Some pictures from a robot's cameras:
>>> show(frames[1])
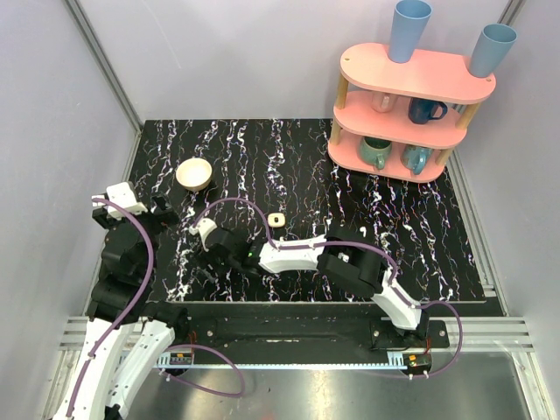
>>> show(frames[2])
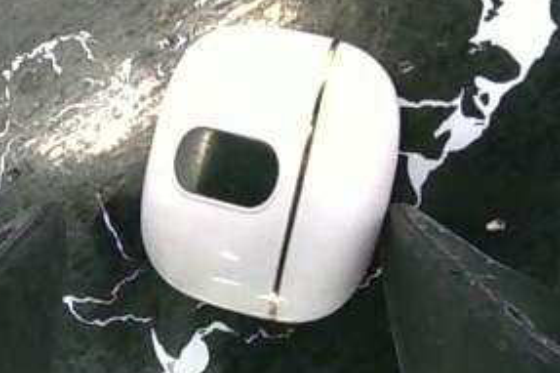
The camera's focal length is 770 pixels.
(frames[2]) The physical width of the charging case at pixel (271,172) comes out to 0.045 metres.
